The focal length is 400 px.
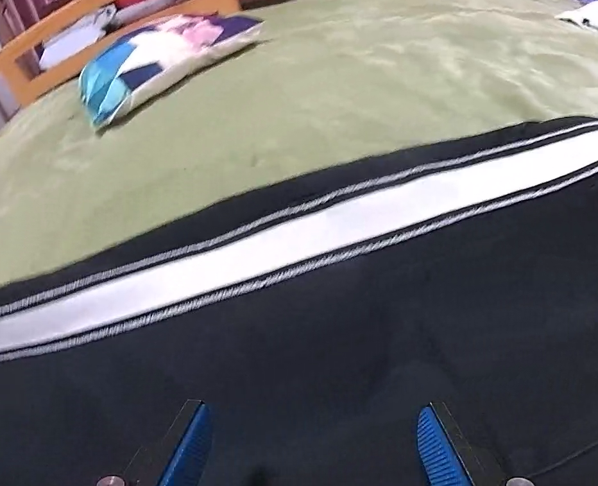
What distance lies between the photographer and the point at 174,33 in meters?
0.648

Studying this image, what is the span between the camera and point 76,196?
0.465 meters

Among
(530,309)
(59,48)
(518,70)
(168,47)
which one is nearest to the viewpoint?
(530,309)

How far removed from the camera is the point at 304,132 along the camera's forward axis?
41.7cm

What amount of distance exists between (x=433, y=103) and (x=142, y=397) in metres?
0.405

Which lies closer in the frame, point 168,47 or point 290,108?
point 290,108

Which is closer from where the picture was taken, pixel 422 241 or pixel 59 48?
pixel 422 241

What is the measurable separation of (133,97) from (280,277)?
1.704 ft

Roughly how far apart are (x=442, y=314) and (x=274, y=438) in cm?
10.9

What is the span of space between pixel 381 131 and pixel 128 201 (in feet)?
0.905

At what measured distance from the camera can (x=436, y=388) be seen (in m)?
0.173

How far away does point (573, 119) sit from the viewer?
0.250 meters

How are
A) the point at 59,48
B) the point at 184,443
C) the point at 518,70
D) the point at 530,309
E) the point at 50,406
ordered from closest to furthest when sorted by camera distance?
the point at 184,443 < the point at 530,309 < the point at 50,406 < the point at 518,70 < the point at 59,48

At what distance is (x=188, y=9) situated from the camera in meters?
0.924

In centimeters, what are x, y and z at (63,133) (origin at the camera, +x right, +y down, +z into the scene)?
(-48.6, -24.6, 70.3)

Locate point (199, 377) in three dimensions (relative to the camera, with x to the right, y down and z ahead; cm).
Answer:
(-5.7, 7.5, 21.1)

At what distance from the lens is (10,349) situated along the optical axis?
0.265 meters

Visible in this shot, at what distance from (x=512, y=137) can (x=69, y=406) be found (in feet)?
1.196

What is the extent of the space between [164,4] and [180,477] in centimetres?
203.7

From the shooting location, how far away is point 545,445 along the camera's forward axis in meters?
0.134

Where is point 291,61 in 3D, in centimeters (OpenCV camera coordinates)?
(-1.4, -30.3, 61.0)

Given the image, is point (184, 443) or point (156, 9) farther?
point (156, 9)

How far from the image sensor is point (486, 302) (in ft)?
0.651
